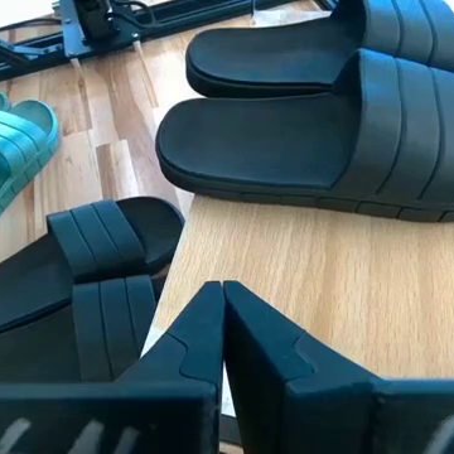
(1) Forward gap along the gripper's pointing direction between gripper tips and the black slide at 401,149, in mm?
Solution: About 134 mm along the axis.
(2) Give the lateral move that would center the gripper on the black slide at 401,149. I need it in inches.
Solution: Something like 4.3 in to the right.
